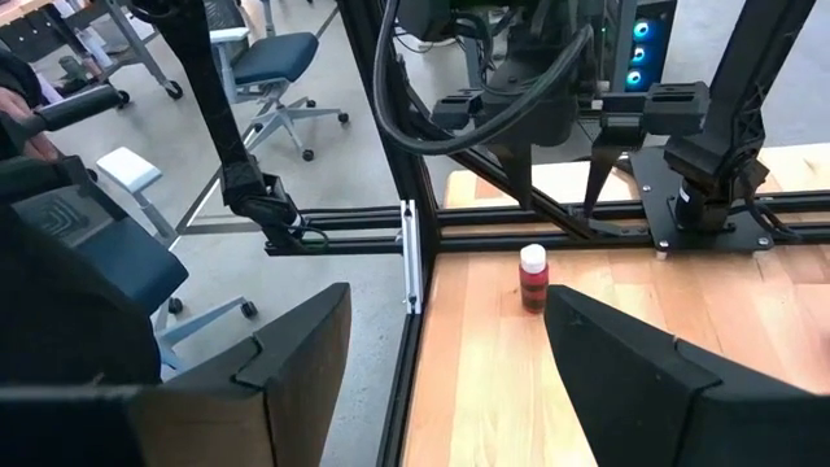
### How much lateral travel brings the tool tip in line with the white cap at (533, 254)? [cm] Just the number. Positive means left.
-12.3

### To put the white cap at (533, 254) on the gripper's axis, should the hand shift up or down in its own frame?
down

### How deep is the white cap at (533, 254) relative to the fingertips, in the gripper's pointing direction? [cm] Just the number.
33.2

